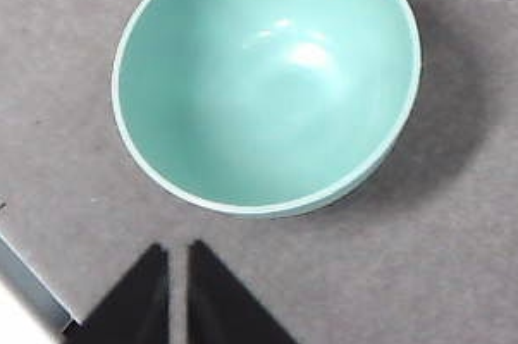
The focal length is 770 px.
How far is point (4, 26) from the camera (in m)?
0.414
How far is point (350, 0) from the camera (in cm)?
31.4
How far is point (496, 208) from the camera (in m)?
0.301
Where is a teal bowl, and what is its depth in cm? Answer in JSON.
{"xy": [267, 73], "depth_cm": 35.0}
